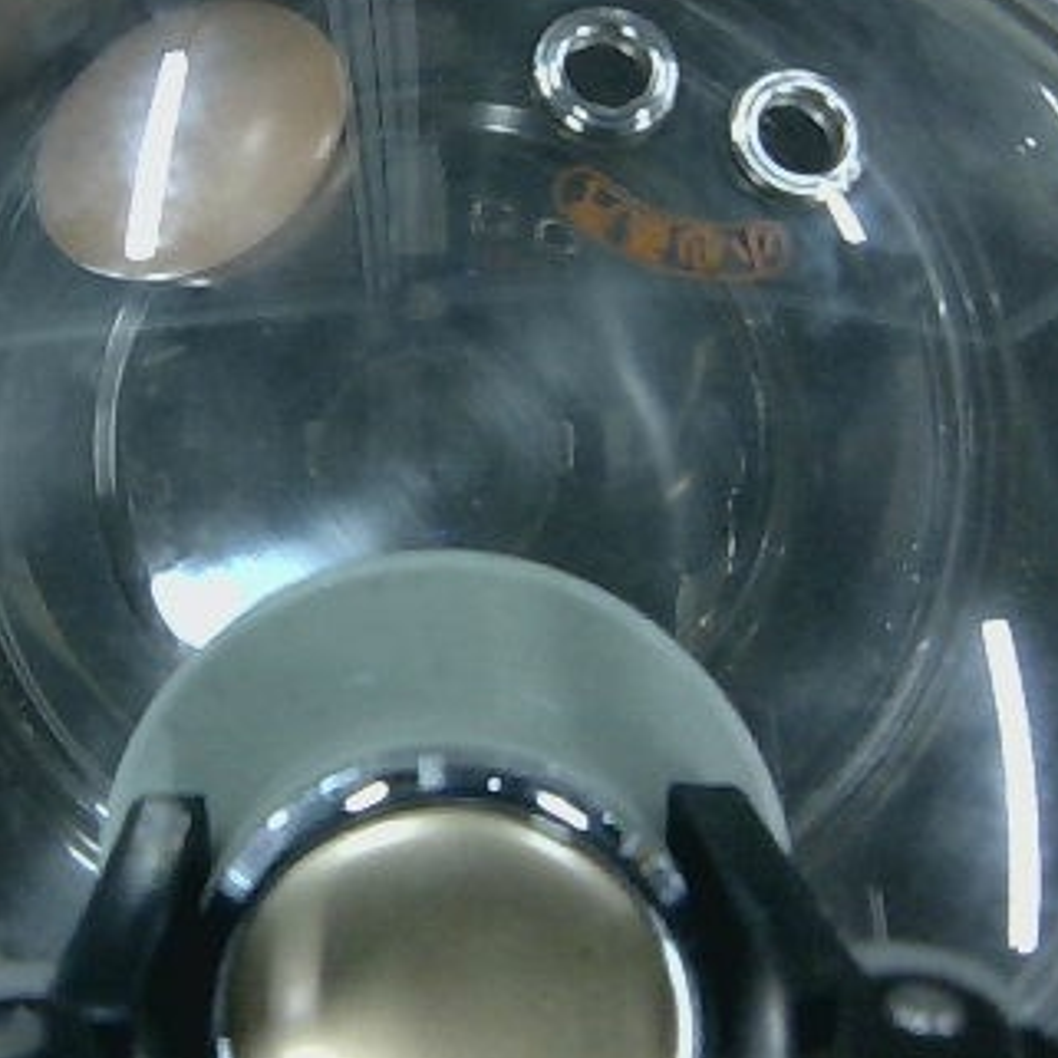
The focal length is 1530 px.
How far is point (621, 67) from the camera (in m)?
0.254
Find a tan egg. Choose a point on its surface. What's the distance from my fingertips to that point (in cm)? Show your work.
Where the fingertips would meet: pixel (429, 871), depth ≈ 16.0 cm
Tan egg: pixel (196, 136), depth ≈ 25.1 cm
Forward = object depth − fingertip depth = 25.1 − 16.0 = 9.1 cm
Right of the fingertips ≈ -3.1 cm
Down from the fingertips ≈ -8.8 cm
Total distance = √(forward² + right² + down²) = √(9.1² + (-3.1)² + (-8.8)²) = 13.0 cm
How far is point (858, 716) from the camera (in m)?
0.272
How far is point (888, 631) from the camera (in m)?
0.270
